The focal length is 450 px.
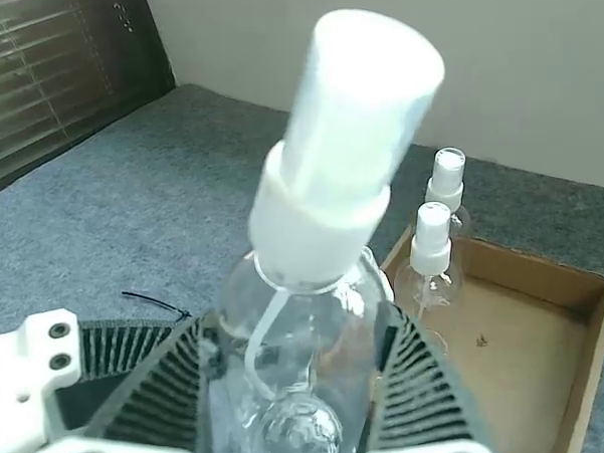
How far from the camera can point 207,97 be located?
769 mm

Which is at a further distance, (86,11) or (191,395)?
(86,11)

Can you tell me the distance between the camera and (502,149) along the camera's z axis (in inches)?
18.41

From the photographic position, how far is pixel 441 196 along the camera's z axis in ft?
0.94

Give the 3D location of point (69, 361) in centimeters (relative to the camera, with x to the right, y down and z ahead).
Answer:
(-6.8, 3.9, 13.5)

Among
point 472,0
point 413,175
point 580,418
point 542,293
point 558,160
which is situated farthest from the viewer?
point 413,175

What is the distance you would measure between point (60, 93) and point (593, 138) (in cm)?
66.9

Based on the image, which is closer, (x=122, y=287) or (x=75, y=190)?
(x=122, y=287)

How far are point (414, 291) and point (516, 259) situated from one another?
0.371 feet

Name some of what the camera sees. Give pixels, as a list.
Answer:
- clear bottle (321, 291)

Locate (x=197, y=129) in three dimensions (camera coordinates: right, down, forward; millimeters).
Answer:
(-158, -148, 694)

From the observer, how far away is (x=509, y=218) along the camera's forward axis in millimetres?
438

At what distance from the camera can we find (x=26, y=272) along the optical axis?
0.51 metres

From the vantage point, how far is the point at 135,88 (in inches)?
28.59

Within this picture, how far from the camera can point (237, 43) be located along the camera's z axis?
2.015ft

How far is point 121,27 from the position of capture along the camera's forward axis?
673 mm

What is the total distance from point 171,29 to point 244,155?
23.8cm

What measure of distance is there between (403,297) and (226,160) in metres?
0.38
